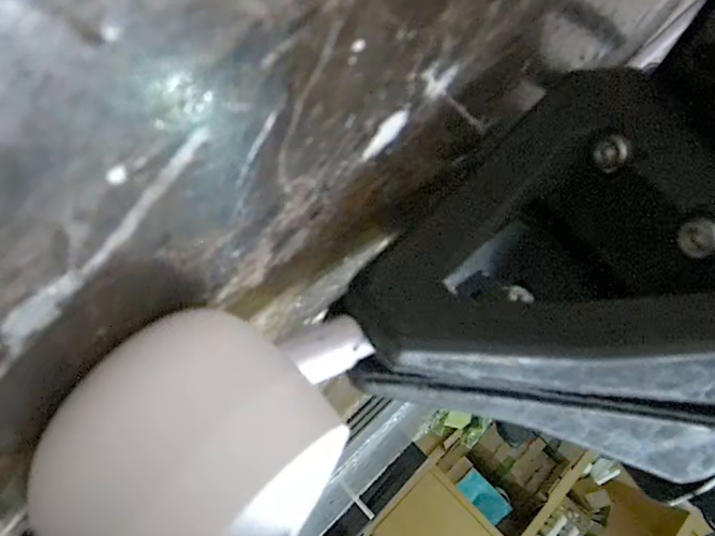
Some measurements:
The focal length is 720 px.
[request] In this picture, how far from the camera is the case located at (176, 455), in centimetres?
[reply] 7.9 cm
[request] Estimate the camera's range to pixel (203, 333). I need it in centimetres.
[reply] 9.0 cm
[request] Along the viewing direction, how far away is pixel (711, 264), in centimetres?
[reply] 14.9 cm
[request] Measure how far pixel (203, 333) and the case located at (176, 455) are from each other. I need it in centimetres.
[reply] 1.5 cm
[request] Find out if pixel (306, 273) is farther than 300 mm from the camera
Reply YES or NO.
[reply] NO
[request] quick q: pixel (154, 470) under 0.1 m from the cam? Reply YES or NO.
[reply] YES
